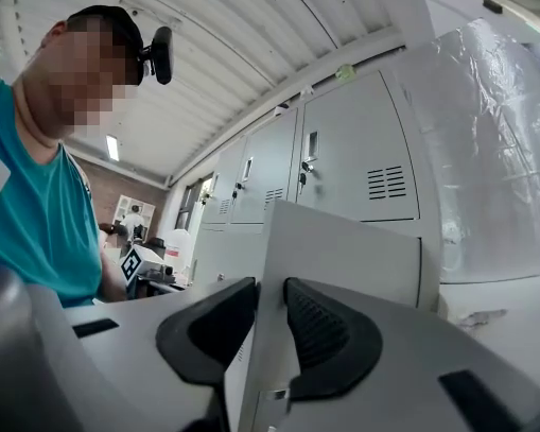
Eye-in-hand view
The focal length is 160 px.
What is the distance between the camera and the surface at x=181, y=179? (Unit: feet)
12.0 ft
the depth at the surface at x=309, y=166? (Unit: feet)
1.3 ft
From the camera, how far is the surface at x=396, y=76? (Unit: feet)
0.8 ft
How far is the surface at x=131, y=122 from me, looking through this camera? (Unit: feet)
6.4 ft
